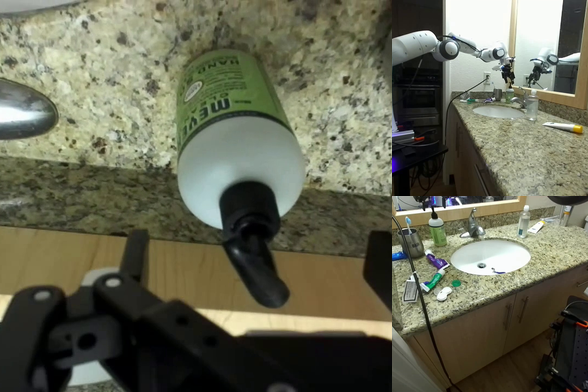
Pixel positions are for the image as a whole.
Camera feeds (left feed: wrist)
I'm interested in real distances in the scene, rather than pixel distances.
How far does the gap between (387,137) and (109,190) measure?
229 millimetres

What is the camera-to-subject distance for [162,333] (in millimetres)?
86

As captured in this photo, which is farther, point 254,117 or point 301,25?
point 301,25

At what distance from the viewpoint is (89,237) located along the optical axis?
27.3cm

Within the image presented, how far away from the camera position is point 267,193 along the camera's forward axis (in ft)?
0.619

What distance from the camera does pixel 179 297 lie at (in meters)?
0.246

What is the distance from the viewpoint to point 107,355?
0.113 meters

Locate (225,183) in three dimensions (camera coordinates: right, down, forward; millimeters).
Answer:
(14, -6, 194)

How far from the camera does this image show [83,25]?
261mm

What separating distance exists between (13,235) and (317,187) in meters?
0.254

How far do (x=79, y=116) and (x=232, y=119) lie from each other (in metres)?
0.155

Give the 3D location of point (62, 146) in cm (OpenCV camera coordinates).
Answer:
(-10.9, -4.0, 32.1)

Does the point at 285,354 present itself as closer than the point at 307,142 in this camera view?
Yes

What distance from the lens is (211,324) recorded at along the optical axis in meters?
0.090

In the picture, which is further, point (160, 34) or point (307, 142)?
point (307, 142)

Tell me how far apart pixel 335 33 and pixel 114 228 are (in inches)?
7.98

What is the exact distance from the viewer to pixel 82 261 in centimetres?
25.6
